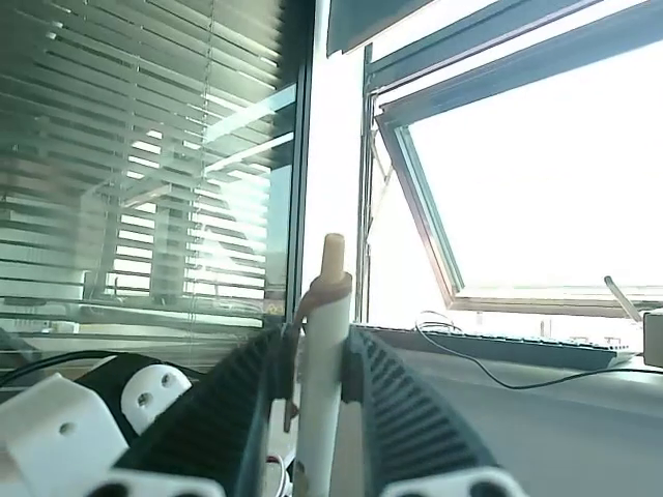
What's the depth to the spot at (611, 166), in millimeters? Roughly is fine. about 788 millimeters
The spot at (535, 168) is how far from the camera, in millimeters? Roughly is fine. about 879 millimeters
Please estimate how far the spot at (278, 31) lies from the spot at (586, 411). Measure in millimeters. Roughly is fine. about 833 millimeters
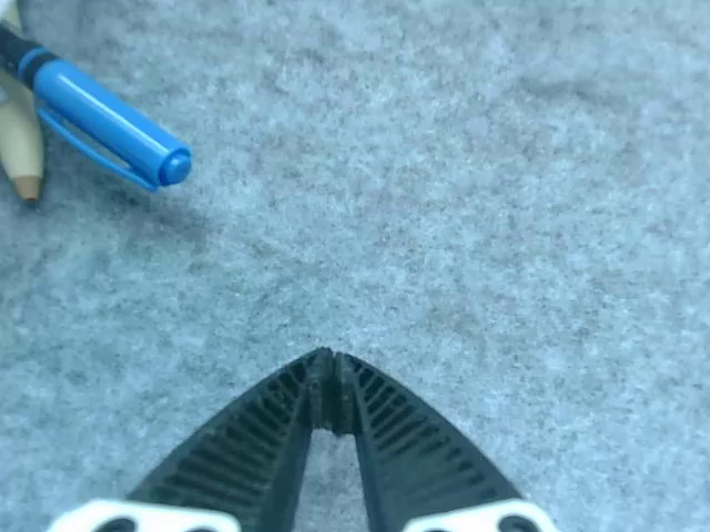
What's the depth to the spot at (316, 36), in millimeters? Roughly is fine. about 149 millimeters
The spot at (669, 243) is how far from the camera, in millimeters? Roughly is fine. about 146 millimeters
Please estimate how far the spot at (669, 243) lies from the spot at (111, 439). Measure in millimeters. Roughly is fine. about 163 millimeters
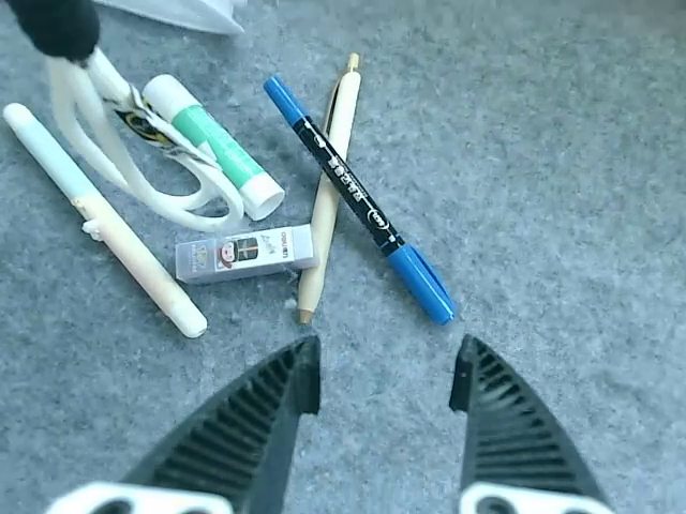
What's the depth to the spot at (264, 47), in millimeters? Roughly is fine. about 261 millimeters
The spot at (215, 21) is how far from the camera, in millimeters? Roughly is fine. about 262 millimeters
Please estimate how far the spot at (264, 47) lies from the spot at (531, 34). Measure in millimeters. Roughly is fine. about 154 millimeters
